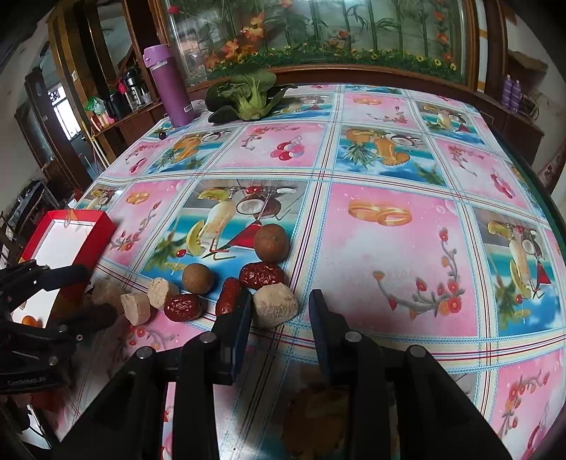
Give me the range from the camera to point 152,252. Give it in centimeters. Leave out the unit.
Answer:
17.7
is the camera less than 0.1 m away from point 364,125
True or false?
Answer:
False
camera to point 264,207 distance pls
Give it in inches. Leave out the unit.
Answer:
7.3
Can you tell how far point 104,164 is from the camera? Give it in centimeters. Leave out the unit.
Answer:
148.9
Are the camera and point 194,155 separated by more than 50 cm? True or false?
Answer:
False
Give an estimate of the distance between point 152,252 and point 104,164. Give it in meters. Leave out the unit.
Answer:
2.175
